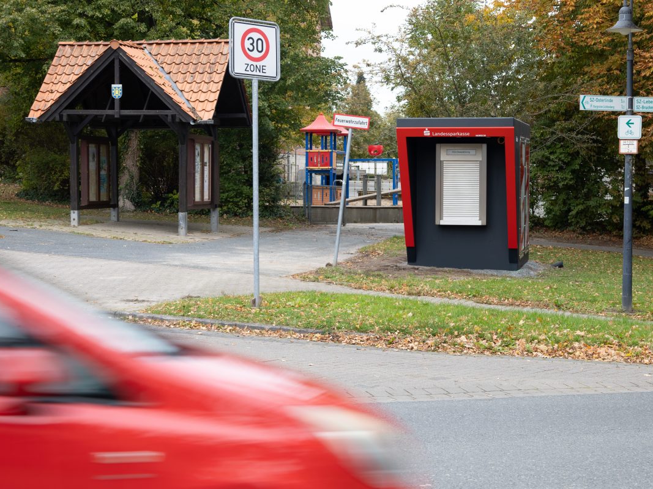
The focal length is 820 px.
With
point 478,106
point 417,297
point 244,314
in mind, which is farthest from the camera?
point 478,106

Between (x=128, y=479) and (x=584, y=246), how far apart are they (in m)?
25.2

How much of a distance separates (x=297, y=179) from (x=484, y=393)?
29624mm

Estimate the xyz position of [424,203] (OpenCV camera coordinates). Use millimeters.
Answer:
(2120, -894, 17671)

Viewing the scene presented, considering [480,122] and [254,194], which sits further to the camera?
[480,122]

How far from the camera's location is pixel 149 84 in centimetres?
2083

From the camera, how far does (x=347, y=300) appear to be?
1181cm

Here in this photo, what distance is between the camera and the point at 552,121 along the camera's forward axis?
1128 inches

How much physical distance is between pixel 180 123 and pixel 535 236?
1343cm

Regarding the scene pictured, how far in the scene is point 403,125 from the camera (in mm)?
16629

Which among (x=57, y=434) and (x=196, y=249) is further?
(x=196, y=249)

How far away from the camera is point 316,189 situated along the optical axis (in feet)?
106

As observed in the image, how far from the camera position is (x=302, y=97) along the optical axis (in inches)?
1167

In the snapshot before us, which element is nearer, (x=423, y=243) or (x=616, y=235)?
(x=423, y=243)

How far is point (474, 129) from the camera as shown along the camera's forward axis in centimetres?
1632

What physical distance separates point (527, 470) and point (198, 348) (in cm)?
267

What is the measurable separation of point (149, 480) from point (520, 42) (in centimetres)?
2378

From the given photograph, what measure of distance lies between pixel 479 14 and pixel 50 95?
41.8 feet

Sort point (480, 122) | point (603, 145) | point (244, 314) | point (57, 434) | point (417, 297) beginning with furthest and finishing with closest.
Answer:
point (603, 145) > point (480, 122) > point (417, 297) > point (244, 314) > point (57, 434)

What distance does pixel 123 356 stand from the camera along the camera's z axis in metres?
2.65

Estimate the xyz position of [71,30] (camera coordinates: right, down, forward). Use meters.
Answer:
(-8.39, -7.03, 26.93)

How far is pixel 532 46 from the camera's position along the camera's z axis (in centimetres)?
2476

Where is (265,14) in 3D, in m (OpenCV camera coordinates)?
(-2.12, -8.07, 28.64)
